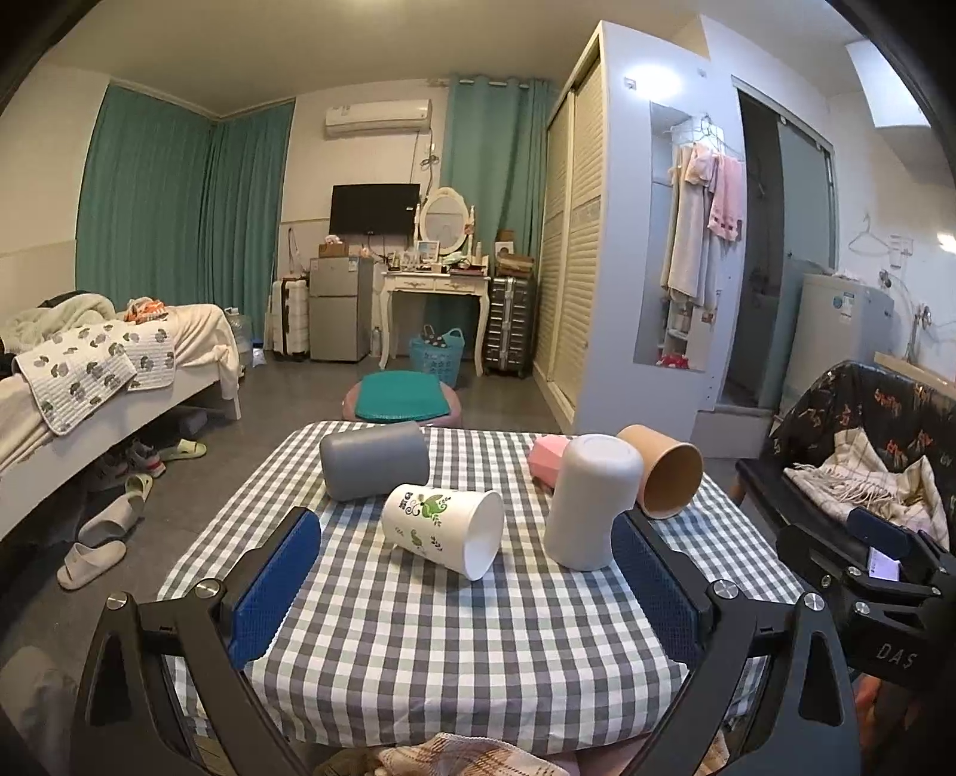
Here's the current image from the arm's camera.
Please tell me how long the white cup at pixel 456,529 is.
Around 98mm, longest side.
